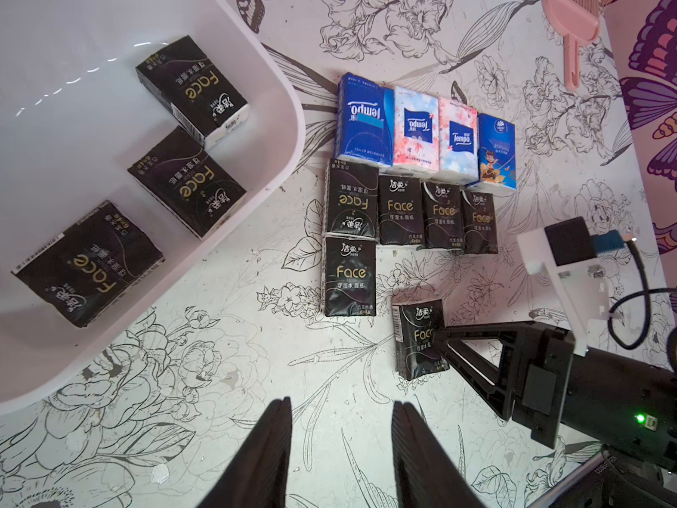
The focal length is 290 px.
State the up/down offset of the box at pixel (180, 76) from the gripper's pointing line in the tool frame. Up by 10.0 centimeters
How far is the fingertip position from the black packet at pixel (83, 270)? 18.4 centimeters
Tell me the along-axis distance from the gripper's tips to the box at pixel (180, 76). 17.8 centimeters
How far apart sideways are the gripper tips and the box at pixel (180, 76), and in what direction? Left by 11.7 centimeters
